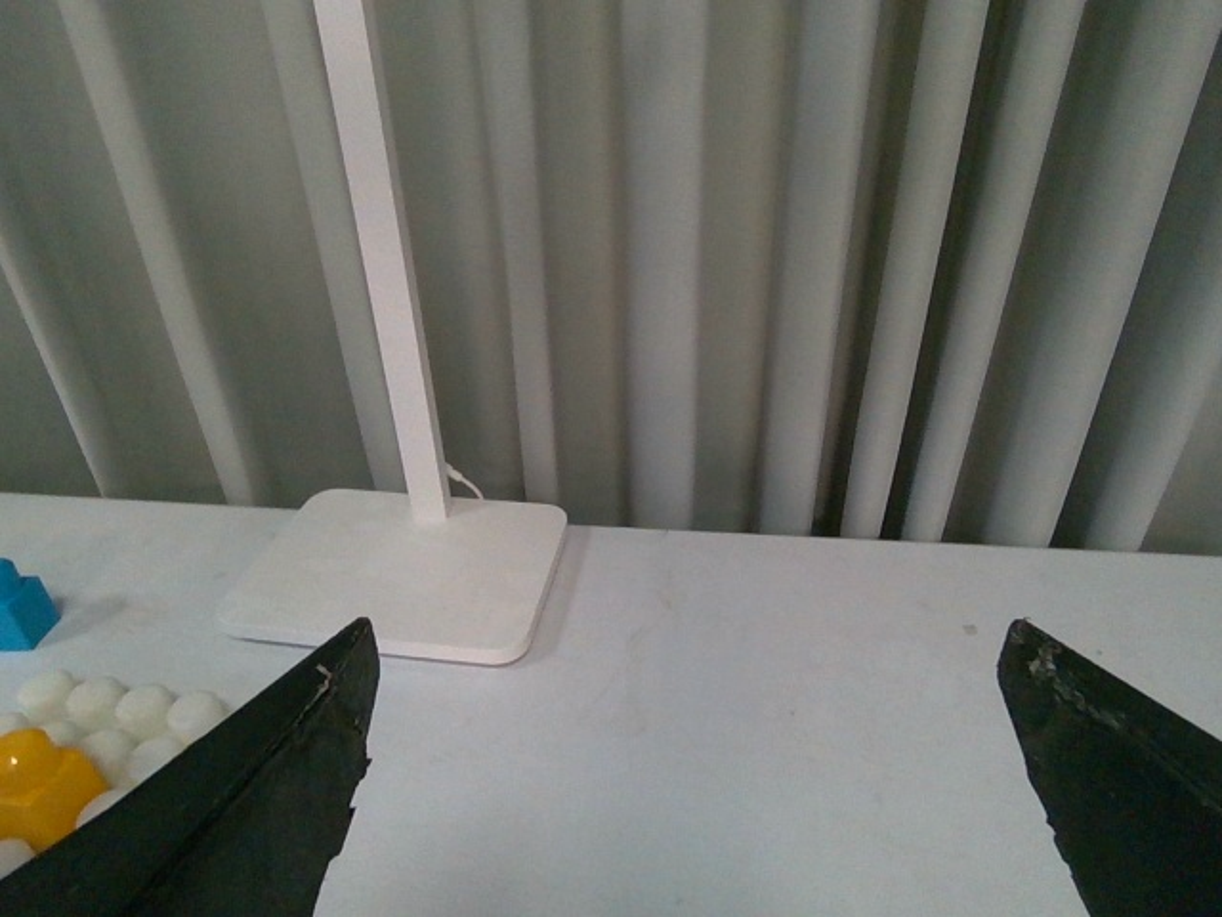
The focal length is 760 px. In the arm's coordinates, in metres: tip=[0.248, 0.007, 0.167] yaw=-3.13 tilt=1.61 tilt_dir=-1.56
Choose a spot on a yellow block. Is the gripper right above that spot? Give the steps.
Yellow block: at (37, 784)
Going straight down, the gripper lands: below the picture
Offset right in the picture ~ -0.264 m
Offset up in the picture ~ 0.145 m
Picture right, in the arm's axes = (cos(yaw), sin(yaw)) = (cos(-3.13), sin(-3.13)) = (-1.000, -0.012)
Picture up, in the arm's axes = (-sin(yaw), cos(yaw)) = (0.012, -1.000)
Move = offset right * picture right + offset up * picture up = -0.264 * (-1.000, -0.012) + 0.145 * (0.012, -1.000) = (0.266, -0.142) m
New position = tip + move = (0.248, 0.007) + (0.266, -0.142) = (0.514, -0.135) m
Distance to move = sqrt(0.266**2 + (-0.142)**2) = 0.302 m
Lined up (within 0.02 m)? 0.302 >= 0.02, so no
